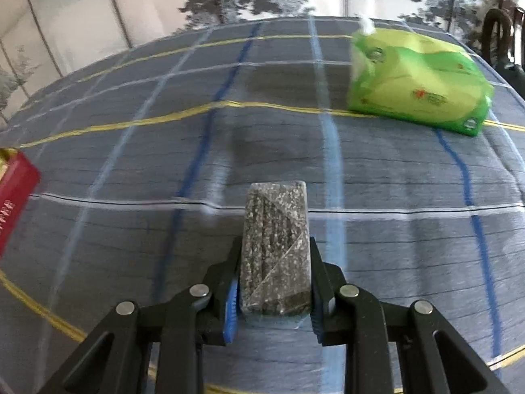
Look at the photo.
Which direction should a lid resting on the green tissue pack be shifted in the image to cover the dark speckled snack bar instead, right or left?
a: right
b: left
b
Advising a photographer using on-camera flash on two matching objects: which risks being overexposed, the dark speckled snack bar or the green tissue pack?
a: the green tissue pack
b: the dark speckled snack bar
b
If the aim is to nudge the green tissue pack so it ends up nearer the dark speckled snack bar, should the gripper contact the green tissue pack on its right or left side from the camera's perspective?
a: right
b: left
a
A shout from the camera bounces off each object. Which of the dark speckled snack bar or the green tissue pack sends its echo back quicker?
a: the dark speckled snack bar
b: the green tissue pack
a
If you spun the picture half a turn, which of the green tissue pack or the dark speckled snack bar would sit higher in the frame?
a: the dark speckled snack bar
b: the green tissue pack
a
